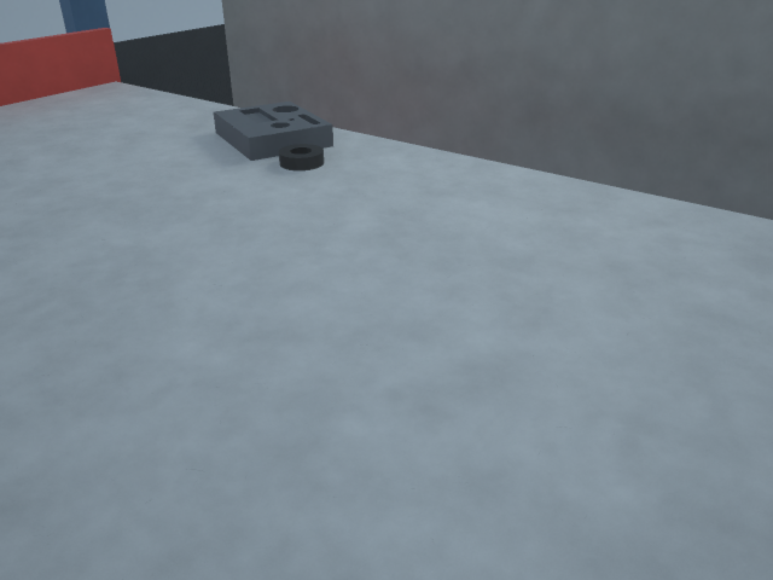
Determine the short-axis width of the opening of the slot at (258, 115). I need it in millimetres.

35

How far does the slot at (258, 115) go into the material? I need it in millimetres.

8

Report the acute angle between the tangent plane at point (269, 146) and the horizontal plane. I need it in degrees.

90

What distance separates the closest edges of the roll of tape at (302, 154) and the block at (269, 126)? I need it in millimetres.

16

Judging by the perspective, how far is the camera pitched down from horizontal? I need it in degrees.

29

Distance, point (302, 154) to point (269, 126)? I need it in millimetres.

81

